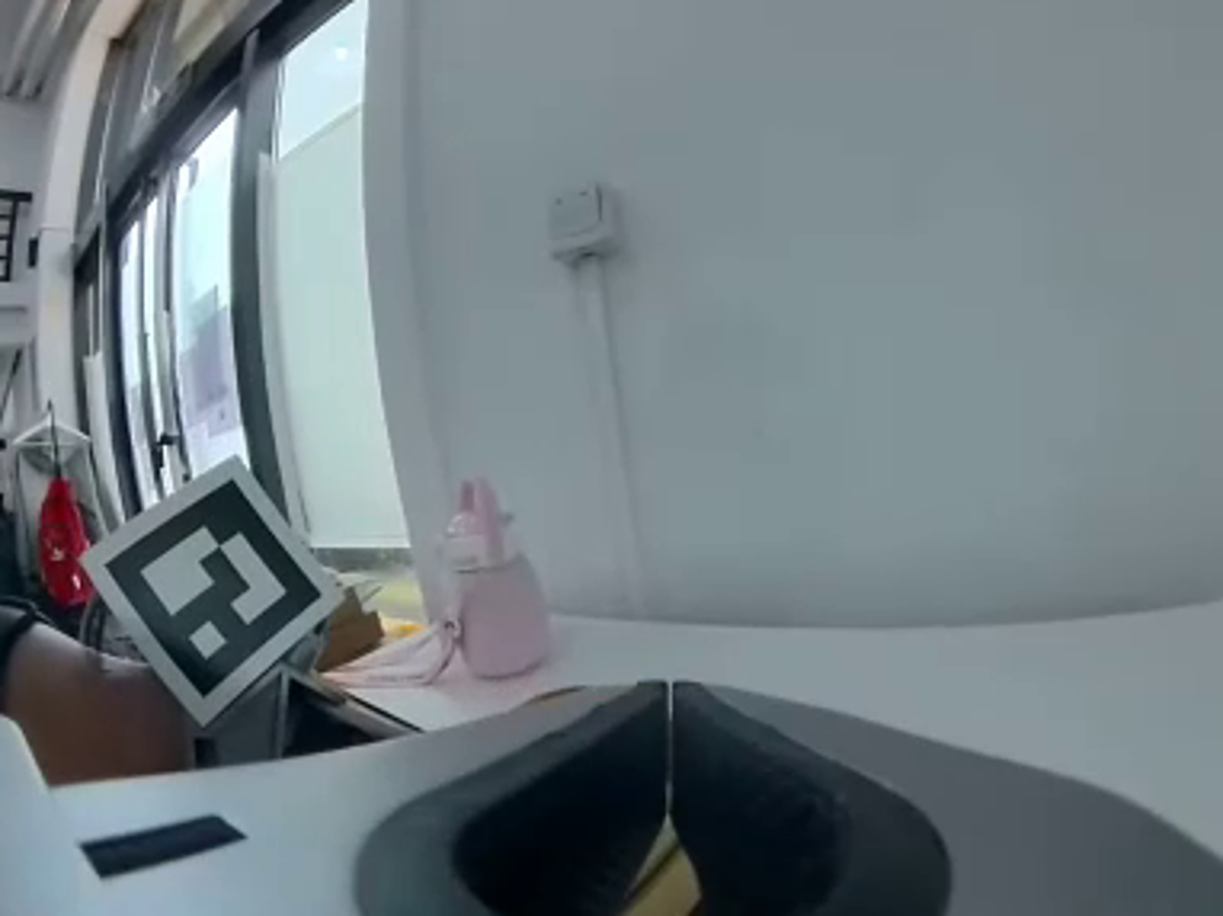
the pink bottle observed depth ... 45.0 cm
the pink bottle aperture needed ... 7.6 cm
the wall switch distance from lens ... 55.0 cm
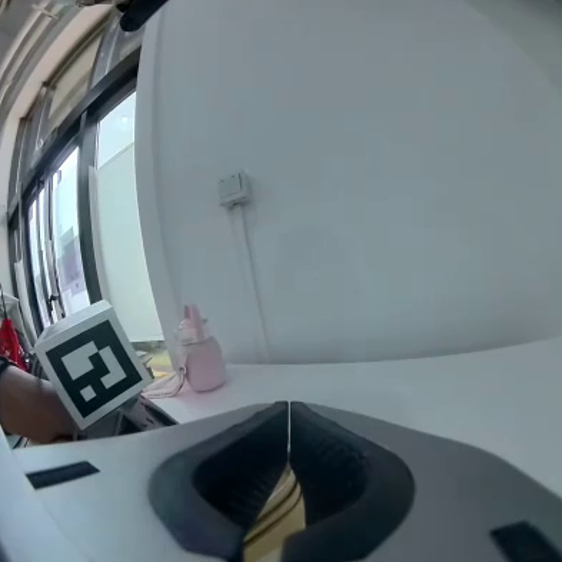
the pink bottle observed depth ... 45.4 cm
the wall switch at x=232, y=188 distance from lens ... 54.8 cm
